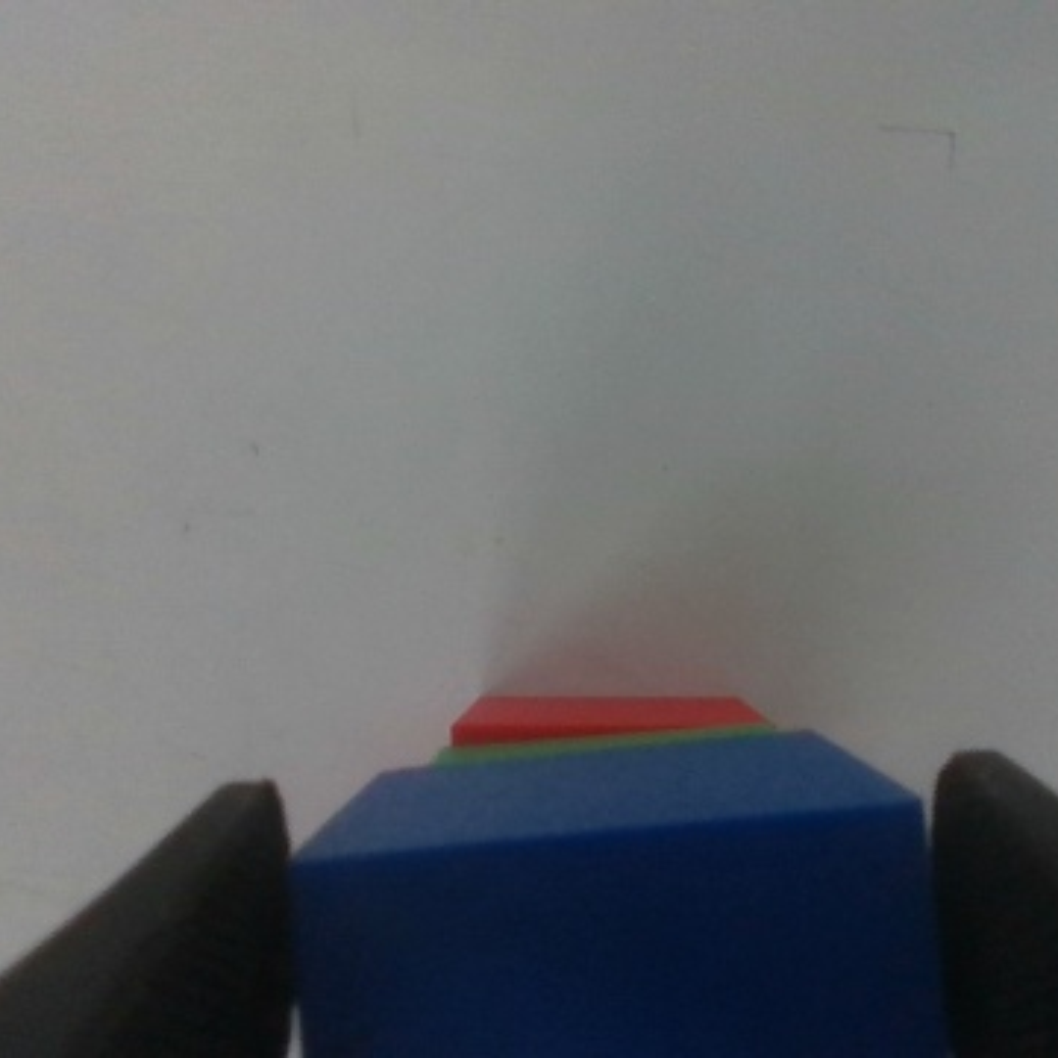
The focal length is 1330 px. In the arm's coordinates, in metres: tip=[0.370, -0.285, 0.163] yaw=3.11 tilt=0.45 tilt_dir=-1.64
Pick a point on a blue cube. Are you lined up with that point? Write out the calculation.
Blue cube: pixel (615, 927)
Spot straight below the gripper: (640, 855)
Error right in the picture ~ -0.003 m
Error up in the picture ~ -0.003 m
Picture right, in the arm's axes = (cos(yaw), sin(yaw)) = (cos(3.11), sin(3.11)) = (-1.000, 0.032)
Picture up, in the arm's axes = (-sin(yaw), cos(yaw)) = (-0.032, -1.000)
Move = error right * picture right + error up * picture up = -0.003 * (-1.000, 0.032) + (-0.003) * (-0.032, -1.000) = (0.003, 0.003) m
New position = tip + move = (0.370, -0.285) + (0.003, 0.003) = (0.373, -0.282) m
Distance to move = sqrt(0.003**2 + 0.003**2) = 0.004 m
Lined up (within 0.02 m)? 0.004 < 0.02, so yes
